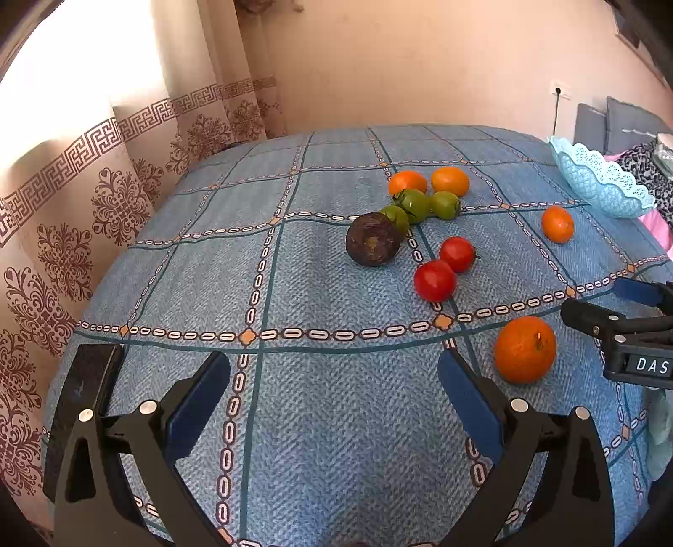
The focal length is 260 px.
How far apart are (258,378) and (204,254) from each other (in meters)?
0.148

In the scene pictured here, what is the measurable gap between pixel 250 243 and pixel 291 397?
0.151 meters

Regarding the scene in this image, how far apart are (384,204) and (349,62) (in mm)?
1052

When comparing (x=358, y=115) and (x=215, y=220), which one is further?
(x=358, y=115)

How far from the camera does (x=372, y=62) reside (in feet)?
2.752

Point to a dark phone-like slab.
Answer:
(84,404)

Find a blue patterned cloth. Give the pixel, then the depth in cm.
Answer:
(328,295), 17.9 cm

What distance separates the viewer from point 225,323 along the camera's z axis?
16.9 centimetres

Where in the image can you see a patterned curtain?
[84, 202]

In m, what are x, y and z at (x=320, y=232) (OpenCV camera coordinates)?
(-0.012, -0.041, 0.229)

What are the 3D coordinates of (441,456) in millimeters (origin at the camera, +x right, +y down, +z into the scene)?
(53, 88, 97)

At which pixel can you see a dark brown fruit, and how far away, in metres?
(372, 245), 0.183 metres

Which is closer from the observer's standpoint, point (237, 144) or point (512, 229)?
point (512, 229)

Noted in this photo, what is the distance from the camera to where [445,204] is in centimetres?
21.8

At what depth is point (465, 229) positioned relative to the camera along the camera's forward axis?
0.215m

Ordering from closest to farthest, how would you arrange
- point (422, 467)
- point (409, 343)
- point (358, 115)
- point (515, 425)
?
1. point (515, 425)
2. point (422, 467)
3. point (409, 343)
4. point (358, 115)

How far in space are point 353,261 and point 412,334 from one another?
7.7cm

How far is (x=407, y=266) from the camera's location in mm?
192

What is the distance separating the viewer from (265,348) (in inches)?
5.98

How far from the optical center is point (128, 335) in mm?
166

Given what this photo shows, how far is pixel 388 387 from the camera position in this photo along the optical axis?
13.0 centimetres
